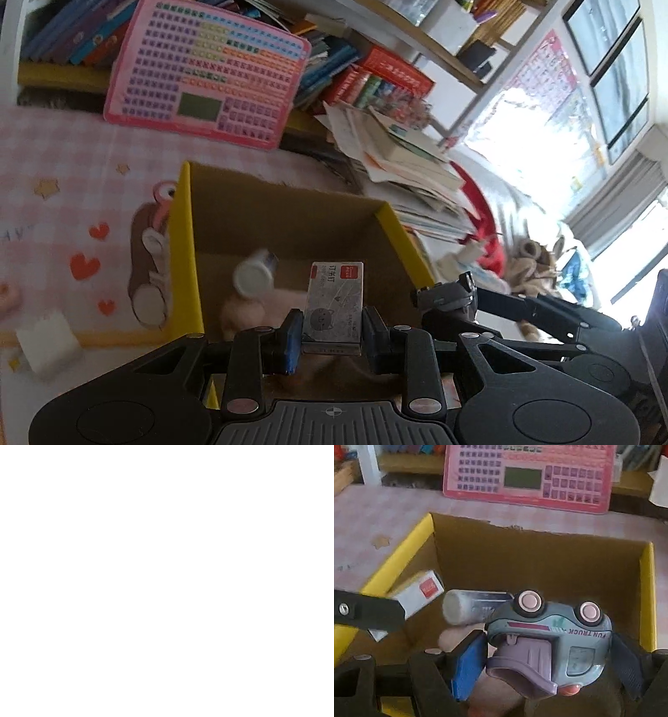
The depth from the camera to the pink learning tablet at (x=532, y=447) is 54.0 cm.
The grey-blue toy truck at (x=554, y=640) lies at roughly 12.8 cm from the camera.
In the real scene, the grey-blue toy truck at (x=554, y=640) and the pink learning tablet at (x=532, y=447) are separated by 48.6 cm, point to point.
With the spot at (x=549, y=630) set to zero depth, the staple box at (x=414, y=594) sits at 6.4 cm.
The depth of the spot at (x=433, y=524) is 35.3 cm.
